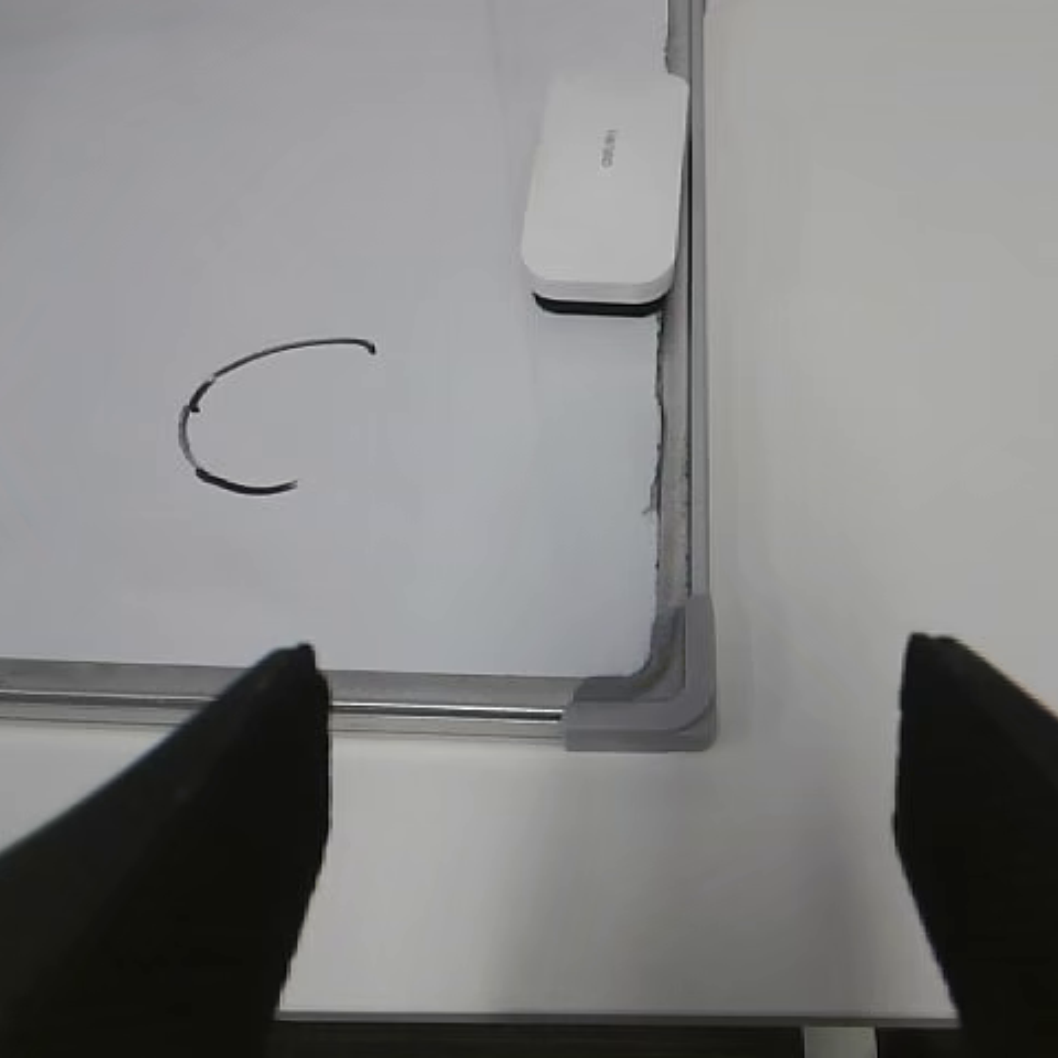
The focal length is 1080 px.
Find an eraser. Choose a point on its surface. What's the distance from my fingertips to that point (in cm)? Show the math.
Where the fingertips would meet: pixel (609, 715), depth ≈ 12.1 cm
Eraser: pixel (609, 190), depth ≈ 44.9 cm
Forward = object depth - fingertip depth = 44.9 - 12.1 = 32.8 cm
Right of the fingertips ≈ -0.3 cm
Down from the fingertips ≈ -14.9 cm
Distance = √(forward² + right² + down²) = √(32.8² + (-0.3)² + (-14.9)²) = 36.0 cm
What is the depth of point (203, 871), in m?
0.086
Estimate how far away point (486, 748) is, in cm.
34.1
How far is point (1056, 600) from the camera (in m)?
0.367
